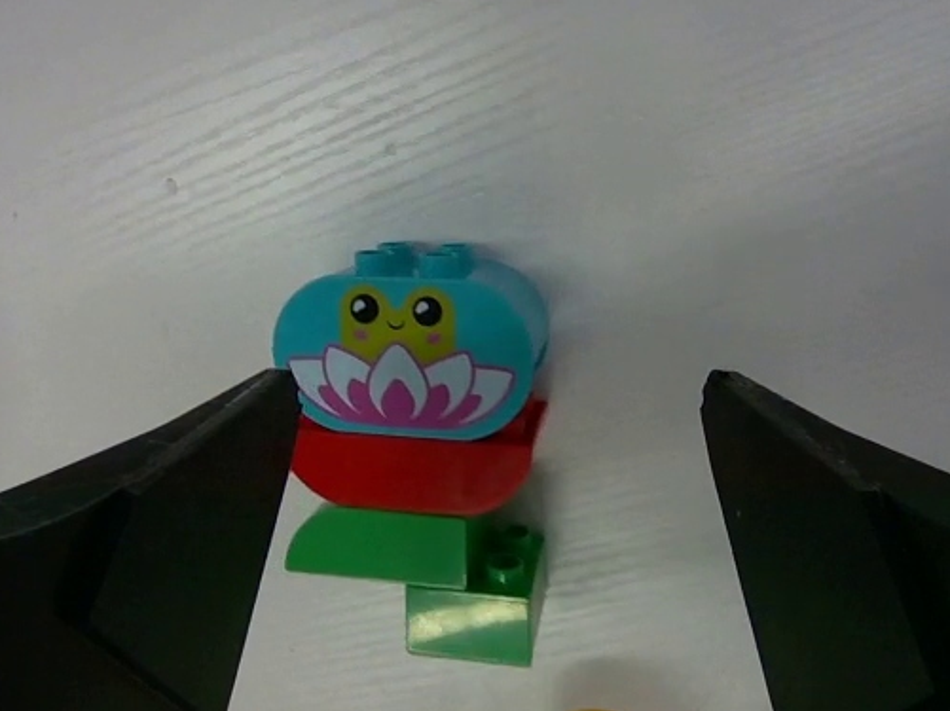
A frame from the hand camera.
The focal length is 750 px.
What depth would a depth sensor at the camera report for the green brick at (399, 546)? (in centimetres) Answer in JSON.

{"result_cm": 18.2}

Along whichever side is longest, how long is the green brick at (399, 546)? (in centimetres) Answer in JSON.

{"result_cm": 4.7}

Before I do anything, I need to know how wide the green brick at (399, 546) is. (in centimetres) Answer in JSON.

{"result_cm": 1.7}

